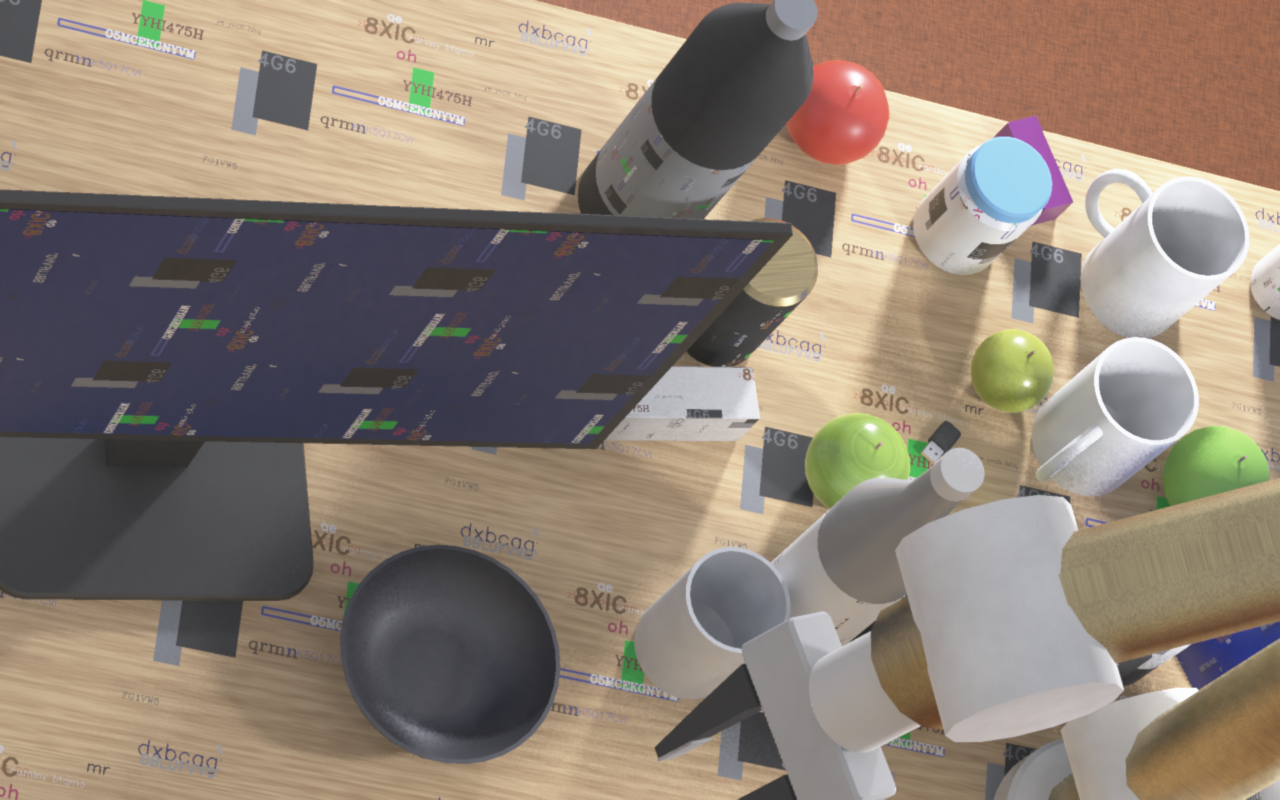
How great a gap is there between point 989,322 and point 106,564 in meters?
0.70

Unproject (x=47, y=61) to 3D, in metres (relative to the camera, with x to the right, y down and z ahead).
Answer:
(-0.407, -0.233, 2.777)

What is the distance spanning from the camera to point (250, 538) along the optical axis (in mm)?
2685

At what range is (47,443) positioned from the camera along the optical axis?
266.1 cm

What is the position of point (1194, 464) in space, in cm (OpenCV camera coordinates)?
(39.8, 4.6, 290.3)

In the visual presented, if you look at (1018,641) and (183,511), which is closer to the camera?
(1018,641)

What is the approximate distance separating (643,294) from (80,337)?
34.1 cm

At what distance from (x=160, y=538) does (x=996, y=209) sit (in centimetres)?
64.7

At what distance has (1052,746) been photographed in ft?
9.21

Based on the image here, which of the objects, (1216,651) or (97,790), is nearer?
(97,790)

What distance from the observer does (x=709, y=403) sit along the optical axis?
9.193ft

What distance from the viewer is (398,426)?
263.1 centimetres

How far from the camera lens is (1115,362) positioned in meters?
2.90

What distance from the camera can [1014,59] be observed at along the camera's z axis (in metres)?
4.18

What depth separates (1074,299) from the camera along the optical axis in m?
2.99

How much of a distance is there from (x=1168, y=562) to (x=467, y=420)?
25.07 inches

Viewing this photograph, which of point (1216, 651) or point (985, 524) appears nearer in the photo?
point (985, 524)
